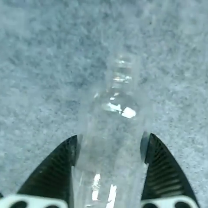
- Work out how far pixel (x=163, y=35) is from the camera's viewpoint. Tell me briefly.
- The range from the camera to pixel (x=163, y=35) is 109 mm.
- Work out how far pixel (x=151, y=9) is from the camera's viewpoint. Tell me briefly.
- The range from the camera to pixel (x=151, y=9) is 104 mm.
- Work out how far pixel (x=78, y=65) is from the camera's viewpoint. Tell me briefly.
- The range from the camera to pixel (x=78, y=65) is 120 mm.
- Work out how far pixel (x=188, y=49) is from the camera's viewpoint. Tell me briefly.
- The range from the camera to pixel (x=188, y=49) is 111 mm.
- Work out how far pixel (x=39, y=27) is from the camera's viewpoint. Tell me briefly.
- The range from the camera to pixel (x=39, y=27) is 113 mm.
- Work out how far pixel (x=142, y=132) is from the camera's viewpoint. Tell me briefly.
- The range from the camera to pixel (x=142, y=132) is 127 mm.
